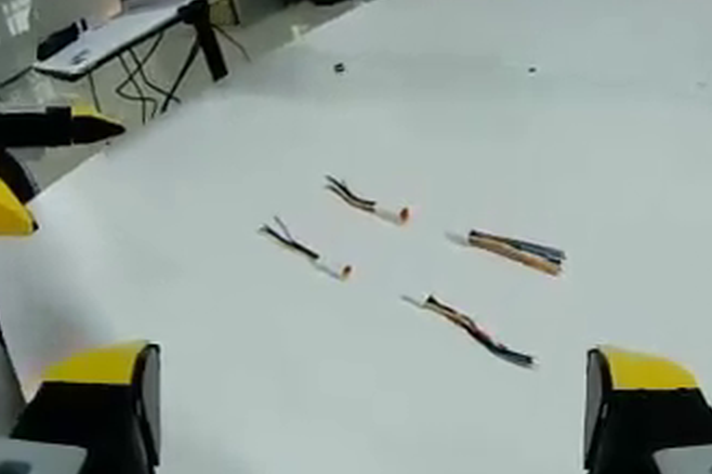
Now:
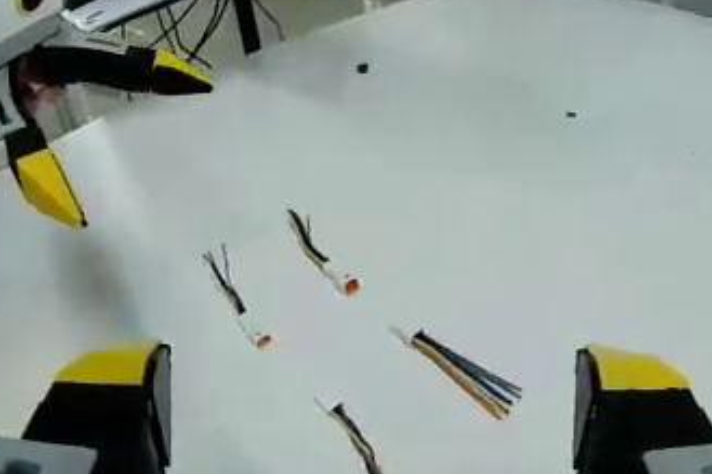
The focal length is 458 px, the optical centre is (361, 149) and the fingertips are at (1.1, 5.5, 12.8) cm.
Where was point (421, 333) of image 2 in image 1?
[474, 231]
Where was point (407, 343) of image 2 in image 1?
[465, 242]
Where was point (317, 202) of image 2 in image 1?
[345, 168]
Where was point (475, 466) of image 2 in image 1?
[552, 309]
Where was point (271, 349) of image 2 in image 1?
[353, 276]
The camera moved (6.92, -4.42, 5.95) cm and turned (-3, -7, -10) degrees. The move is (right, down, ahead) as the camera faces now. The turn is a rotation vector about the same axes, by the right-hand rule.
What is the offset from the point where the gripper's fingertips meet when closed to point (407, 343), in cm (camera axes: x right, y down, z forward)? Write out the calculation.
In image 1: (465, 242)
Lens distortion: too large to triangulate
Depth ~ 23.4 cm
Right of the camera ~ 2.5 cm
Down from the camera ~ 10.6 cm
Offset = (right, down, depth) - fingertips = (2.5, 10.6, 23.4) - (1.1, 5.5, 12.8) = (1.4, 5.1, 10.6) cm
Would closing now pinch that exact spot? no
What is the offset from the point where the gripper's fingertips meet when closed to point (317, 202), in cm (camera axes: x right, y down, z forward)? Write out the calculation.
In image 1: (345, 168)
Lens distortion: small
Without the rotation = (345, 168) rotated by (3, 7, 10) degrees = (400, 146)
Disparity in x = 400 - 317 = 83 px
Pixels from centre = 400 - 361 = 39 px
Depth = (focal length * move right - pixels from centre * move ahead) / disparity = (458 * 6.92 - 39 * 5.95) / 83 = (3169.36 - 232.05) / 83 = 2937.31 / 83 = 35.4 cm
Right of the camera = (x - centre x) * depth / focal length = (317 - 361) * 35.4 / 458 = -3.4 cm
Down from the camera = (y - centre y) * depth / focal length = (202 - 149) * 35.4 / 458 = 4.1 cm
Offset = (right, down, depth) - fingertips = (-3.4, 4.1, 35.4) - (1.1, 5.5, 12.8) = (-4.5, -1.4, 22.6) cm
Would closing now pinch that exact spot? no
